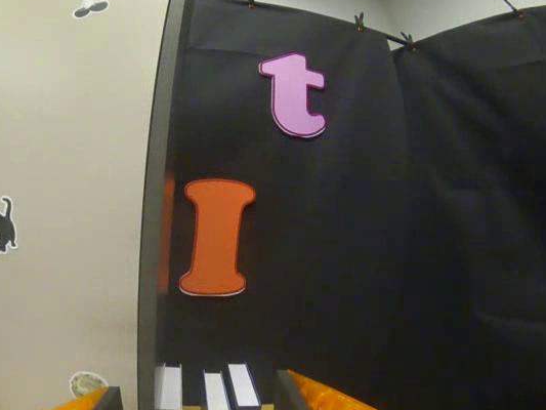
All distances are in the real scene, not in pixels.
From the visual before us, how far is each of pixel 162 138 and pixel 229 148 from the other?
51.3 cm

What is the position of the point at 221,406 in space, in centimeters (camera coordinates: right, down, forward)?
(-6.0, 34.5, 40.4)

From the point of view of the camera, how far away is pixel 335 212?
2.816ft

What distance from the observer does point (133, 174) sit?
0.281 m

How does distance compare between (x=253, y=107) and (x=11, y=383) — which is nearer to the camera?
(x=11, y=383)

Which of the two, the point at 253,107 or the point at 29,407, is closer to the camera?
the point at 29,407

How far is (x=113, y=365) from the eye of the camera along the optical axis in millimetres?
262

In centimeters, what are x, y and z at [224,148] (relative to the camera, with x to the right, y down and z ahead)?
(-11.4, -16.2, 79.6)

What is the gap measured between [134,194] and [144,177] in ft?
0.066

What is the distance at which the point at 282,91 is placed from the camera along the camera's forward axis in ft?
2.792

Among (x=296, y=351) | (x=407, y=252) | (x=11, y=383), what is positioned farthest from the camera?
(x=407, y=252)

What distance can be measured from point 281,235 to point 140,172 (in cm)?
56.3

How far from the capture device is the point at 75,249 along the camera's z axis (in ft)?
0.847

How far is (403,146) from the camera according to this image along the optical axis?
0.936 m

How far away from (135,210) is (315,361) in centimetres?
76.9

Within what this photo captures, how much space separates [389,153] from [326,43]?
42.9cm

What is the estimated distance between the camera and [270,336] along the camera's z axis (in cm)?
79.0

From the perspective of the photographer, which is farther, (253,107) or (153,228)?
(253,107)

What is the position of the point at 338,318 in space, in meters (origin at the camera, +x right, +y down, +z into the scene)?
(0.194, 0.342, 0.842)

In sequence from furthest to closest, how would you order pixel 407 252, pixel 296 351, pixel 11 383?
pixel 407 252, pixel 296 351, pixel 11 383

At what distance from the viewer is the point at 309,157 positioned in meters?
0.853

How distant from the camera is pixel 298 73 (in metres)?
0.872

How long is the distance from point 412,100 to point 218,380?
3.404 feet
